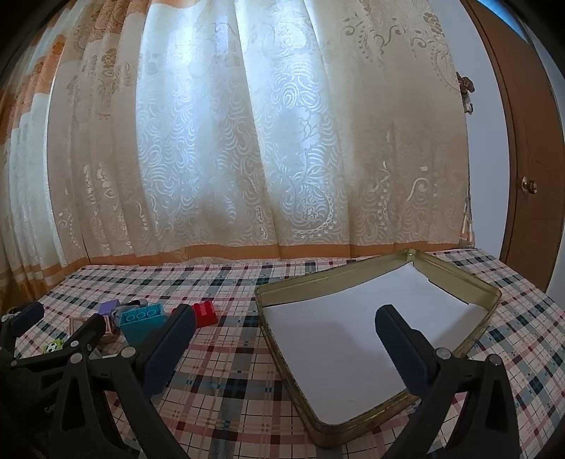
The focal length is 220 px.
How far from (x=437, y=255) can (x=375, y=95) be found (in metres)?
0.35

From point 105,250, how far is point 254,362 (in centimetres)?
52.1

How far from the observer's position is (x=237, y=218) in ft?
1.33

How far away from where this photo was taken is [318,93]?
11.86 inches

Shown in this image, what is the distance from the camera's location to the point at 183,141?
0.38 meters

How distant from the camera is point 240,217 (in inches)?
15.88

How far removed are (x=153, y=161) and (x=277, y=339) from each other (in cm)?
39.0

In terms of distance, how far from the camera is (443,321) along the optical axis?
0.689 ft

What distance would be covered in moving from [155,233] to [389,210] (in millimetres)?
487

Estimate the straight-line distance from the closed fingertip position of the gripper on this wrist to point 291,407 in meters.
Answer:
0.11

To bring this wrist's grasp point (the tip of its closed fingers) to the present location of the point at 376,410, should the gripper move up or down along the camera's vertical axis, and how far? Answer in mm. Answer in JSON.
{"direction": "down", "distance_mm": 70}

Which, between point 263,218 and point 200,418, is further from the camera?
point 263,218

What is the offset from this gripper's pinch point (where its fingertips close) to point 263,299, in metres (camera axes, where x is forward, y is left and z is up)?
(0.133, 0.028, -0.033)

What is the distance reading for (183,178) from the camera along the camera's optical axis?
40.0 cm

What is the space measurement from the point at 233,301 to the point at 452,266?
336 millimetres

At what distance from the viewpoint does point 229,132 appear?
1.097ft

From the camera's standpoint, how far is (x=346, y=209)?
15.35 inches

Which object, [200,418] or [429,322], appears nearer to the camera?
[200,418]

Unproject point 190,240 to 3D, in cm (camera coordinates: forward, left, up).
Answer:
(44.8, 20.9, 0.8)

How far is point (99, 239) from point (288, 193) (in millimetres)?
511

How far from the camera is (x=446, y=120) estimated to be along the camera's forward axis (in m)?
0.29

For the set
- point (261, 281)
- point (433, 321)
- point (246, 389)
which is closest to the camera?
point (246, 389)

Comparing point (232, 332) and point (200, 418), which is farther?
point (232, 332)

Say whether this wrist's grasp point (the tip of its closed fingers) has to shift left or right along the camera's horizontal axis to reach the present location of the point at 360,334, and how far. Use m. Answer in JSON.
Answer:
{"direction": "right", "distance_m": 0.085}

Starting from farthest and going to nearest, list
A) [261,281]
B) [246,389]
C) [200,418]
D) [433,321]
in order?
[261,281], [433,321], [246,389], [200,418]

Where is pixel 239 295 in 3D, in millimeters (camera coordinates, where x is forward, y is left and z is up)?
(324, 71, -80)

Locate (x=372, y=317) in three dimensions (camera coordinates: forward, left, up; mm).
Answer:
(243, -108, -92)
